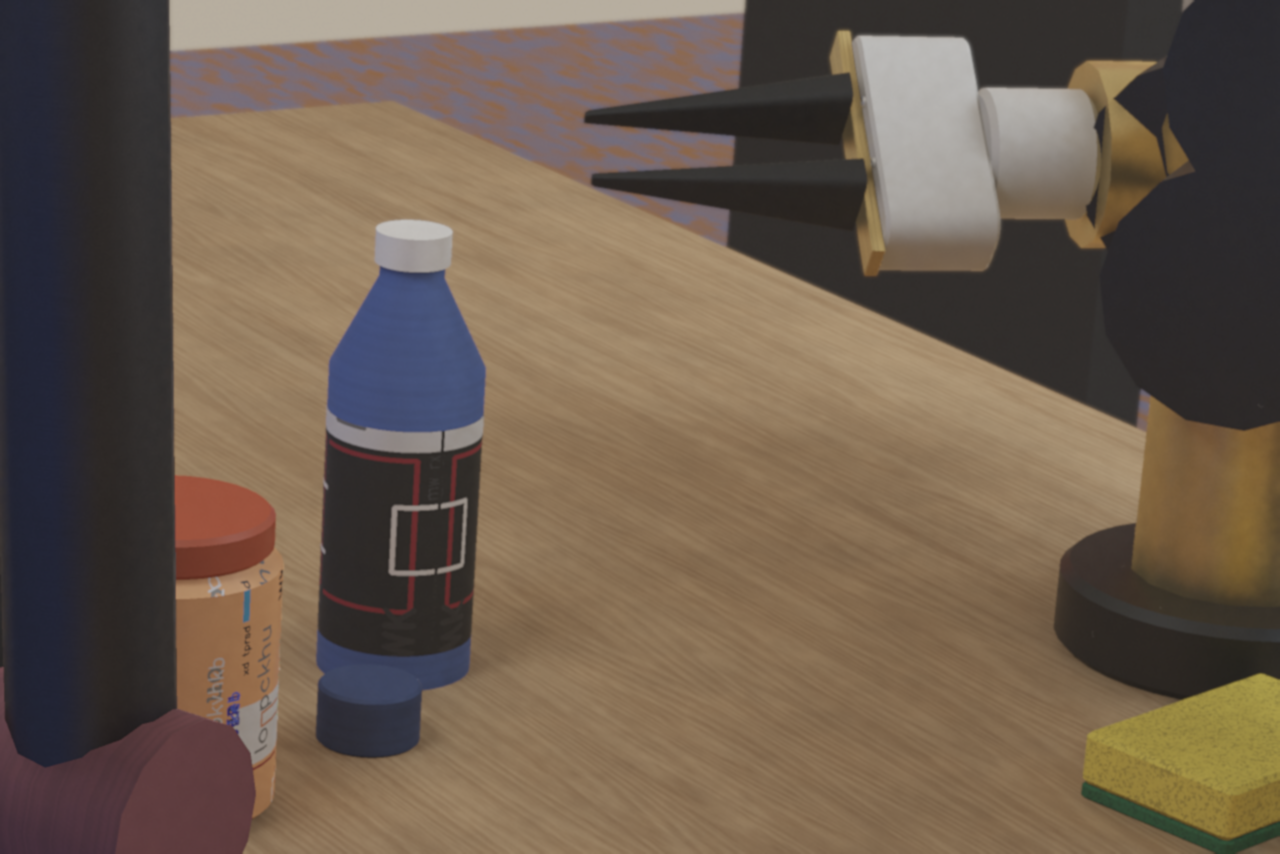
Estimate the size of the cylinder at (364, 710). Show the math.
True size ≈ 3.9 cm
Edge pixels: (317, 708), (420, 713)
Apparent size = √((420 - 317)² + (713 - 708)²) = 103 px
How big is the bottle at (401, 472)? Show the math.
True size ≈ 17.8 cm
Edge pixels: (392, 666), (414, 220)
Apparent size = √((414 - 392)² + (666 - 220)²) = 447 px
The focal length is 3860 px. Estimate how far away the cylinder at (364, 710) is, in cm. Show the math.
Depth = focal length · true size / apparent size = 3860 · 3.9 / 103 = 146.2 cm
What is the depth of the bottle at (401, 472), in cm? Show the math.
Depth = focal length · true size / apparent size = 3860 · 17.8 / 447 = 153.7 cm
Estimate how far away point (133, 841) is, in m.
1.039
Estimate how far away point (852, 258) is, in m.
4.196
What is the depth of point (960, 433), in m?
1.919
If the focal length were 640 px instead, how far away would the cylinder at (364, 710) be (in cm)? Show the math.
Depth = focal length · true size / apparent size = 640 · 3.9 / 103 = 24.2 cm
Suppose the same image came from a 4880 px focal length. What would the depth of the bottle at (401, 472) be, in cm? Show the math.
Depth = focal length · true size / apparent size = 4880 · 17.8 / 447 = 194.3 cm
